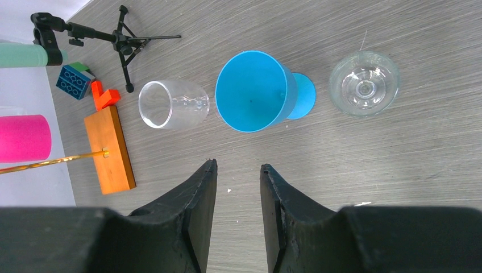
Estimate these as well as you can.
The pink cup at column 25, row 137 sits 17 in from the gripper's fingertips.
